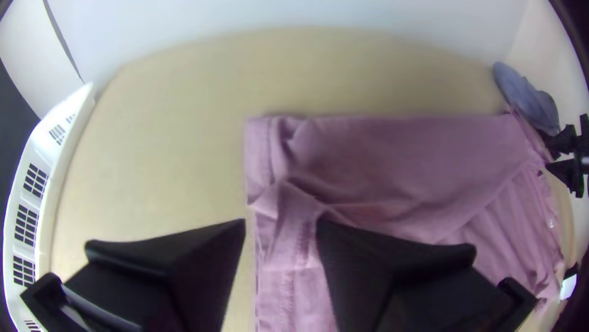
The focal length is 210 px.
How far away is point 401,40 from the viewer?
0.319 m

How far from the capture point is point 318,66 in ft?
0.845

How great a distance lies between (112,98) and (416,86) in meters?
0.480

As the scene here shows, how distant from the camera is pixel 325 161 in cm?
17.5

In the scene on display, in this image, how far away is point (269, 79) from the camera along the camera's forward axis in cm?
24.6

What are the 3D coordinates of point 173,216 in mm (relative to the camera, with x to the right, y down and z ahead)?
(-91, 40, 164)

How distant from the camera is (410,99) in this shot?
22.9 centimetres

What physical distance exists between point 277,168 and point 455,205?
0.177 m

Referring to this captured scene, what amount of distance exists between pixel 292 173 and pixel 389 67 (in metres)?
0.243

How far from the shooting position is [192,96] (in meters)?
0.237

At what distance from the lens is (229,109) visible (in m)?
0.222

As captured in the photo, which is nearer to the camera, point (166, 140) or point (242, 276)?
point (242, 276)

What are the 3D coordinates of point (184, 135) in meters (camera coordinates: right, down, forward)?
(-0.101, -0.037, 0.206)

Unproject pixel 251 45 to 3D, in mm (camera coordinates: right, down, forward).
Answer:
(-44, -198, 293)

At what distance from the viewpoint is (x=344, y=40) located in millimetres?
301

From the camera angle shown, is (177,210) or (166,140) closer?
(177,210)

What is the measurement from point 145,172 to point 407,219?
25.1 cm

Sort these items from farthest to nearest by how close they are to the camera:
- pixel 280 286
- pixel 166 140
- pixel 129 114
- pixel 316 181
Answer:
1. pixel 129 114
2. pixel 166 140
3. pixel 316 181
4. pixel 280 286

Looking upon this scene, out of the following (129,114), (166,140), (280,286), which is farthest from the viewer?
(129,114)

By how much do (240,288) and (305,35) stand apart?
0.366 metres

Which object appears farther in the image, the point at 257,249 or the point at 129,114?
the point at 129,114

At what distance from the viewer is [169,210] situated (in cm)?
16.7

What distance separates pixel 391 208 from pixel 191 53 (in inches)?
14.07
